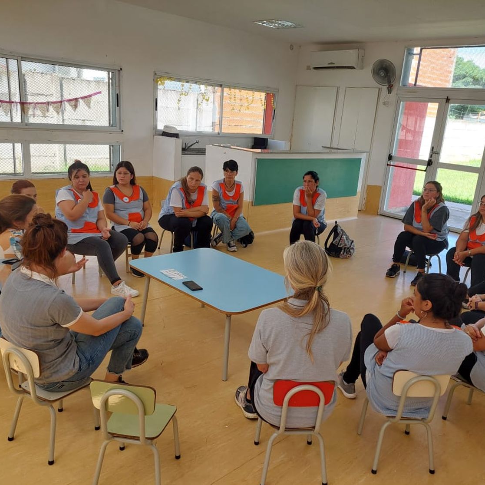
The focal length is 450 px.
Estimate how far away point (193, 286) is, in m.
2.826
